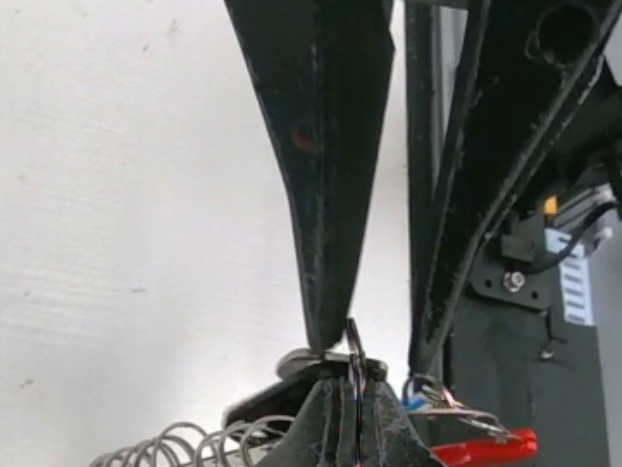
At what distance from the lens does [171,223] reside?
1.413 feet

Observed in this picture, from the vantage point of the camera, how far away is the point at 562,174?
0.501m

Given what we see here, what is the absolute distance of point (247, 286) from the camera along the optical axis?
0.433 m

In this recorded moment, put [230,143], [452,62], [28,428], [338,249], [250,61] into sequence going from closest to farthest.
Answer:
[250,61] < [338,249] < [28,428] < [230,143] < [452,62]

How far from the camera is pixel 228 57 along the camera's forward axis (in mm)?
496

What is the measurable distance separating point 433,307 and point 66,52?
36.4 cm

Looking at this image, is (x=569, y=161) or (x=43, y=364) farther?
(x=569, y=161)

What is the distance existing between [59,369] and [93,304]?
39mm

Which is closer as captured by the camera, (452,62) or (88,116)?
(88,116)

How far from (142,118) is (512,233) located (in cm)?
26.0

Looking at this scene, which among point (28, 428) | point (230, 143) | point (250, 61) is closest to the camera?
point (250, 61)

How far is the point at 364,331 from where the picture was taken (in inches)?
17.86

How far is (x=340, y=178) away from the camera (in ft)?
0.460

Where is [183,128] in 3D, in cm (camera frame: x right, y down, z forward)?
(-7.4, -6.1, 45.9)

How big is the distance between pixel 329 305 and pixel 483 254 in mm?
376

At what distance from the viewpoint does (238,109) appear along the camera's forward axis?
48.2 centimetres

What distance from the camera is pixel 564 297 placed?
534 millimetres

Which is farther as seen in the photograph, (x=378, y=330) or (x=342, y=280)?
(x=378, y=330)

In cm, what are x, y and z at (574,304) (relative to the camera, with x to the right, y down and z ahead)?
(19.5, 5.2, 53.6)

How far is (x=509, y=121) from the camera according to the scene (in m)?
0.117

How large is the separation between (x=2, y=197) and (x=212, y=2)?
19.6 centimetres

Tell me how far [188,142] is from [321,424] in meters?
0.361

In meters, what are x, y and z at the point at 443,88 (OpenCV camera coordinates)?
(0.096, -0.102, 0.542)
